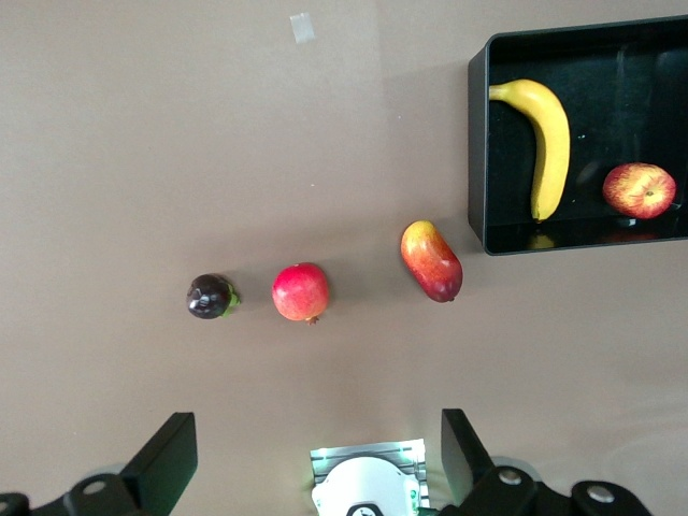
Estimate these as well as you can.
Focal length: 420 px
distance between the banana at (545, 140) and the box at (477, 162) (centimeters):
9.2
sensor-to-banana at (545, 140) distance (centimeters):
52.2
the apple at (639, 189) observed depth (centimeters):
51.5
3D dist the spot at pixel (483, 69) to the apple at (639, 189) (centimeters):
25.4
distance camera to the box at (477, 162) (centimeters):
51.8
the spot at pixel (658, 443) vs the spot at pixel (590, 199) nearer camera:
spot at pixel (590, 199)
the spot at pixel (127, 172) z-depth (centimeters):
56.3
